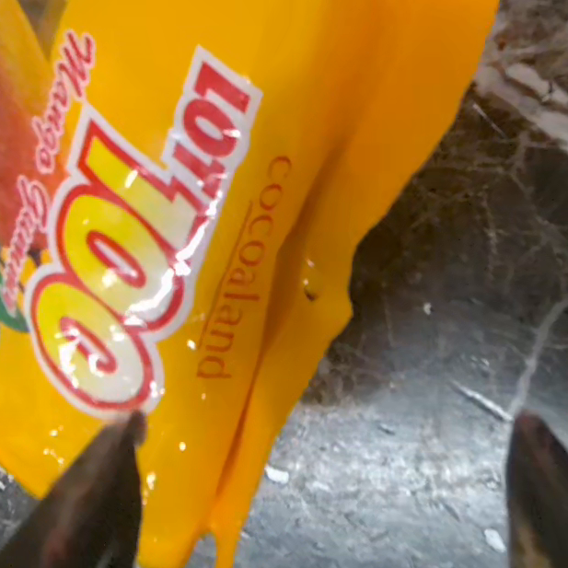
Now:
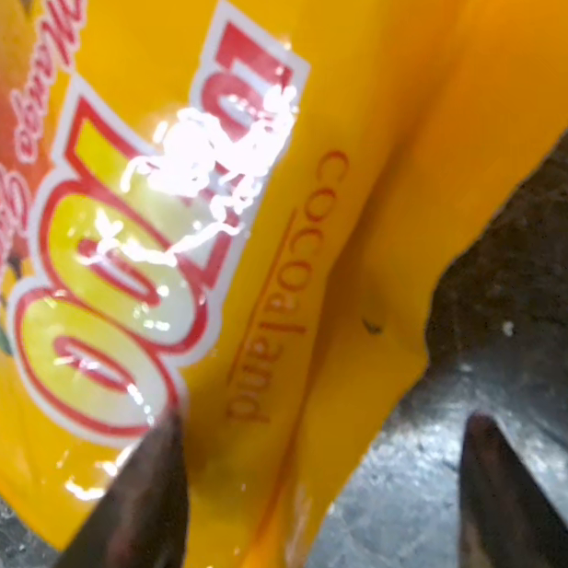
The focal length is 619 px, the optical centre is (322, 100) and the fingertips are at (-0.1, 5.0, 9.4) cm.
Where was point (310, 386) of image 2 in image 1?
[264, 346]
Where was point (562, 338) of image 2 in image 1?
[469, 312]
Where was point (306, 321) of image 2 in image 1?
[260, 290]
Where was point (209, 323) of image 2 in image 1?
[185, 296]
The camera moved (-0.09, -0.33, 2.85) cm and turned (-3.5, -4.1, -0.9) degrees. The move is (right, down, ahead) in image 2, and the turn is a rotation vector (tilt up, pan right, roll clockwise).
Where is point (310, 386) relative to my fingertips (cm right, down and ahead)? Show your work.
Match in image 1: (264, 346)
Lens distortion: small
Corrected for the turn = (264, 346) rotated by (3.5, 4.1, 0.9) degrees = (306, 302)
Shift in y = 302 − 386 = -84 px
Pixels from centre = 302 − 100 = 202 px
Depth = (focal length × move down − pixels from centre × move ahead) / shift = (619 × (-0.33) − 202 × 2.85) / (-84) = (-204.27 − 575.7) / (-84) = -779.97 / (-84) = 9.3 cm
Right of the camera ≈ -0.2 cm
Down from the camera ≈ 4.0 cm
Offset = (right, down, depth) − fingertips = (-0.2, 4.0, 9.3) − (-0.1, 5.0, 9.4) = (-0.1, -1.0, -0.1) cm
Between the fingers? yes
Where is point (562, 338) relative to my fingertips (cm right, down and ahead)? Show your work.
Match in image 1: (469, 312)
Lens distortion: small
Corrected for the turn = (469, 312) rotated by (3.5, 4.1, 0.9) degrees = (510, 277)
Shift in y = 277 − 338 = -61 px
Pixels from centre = 277 − 100 = 177 px
Depth = (focal length × move down − pixels from centre × move ahead) / shift = (619 × (-0.33) − 177 × 2.85) / (-61) = (-204.27 − 504.45) / (-61) = -708.72 / (-61) = 11.6 cm
Right of the camera ≈ 4.5 cm
Down from the camera ≈ 4.2 cm
Offset = (right, down, depth) − fingertips = (4.5, 4.2, 11.6) − (-0.1, 5.0, 9.4) = (4.6, -0.8, 2.2) cm
Between the fingers? no
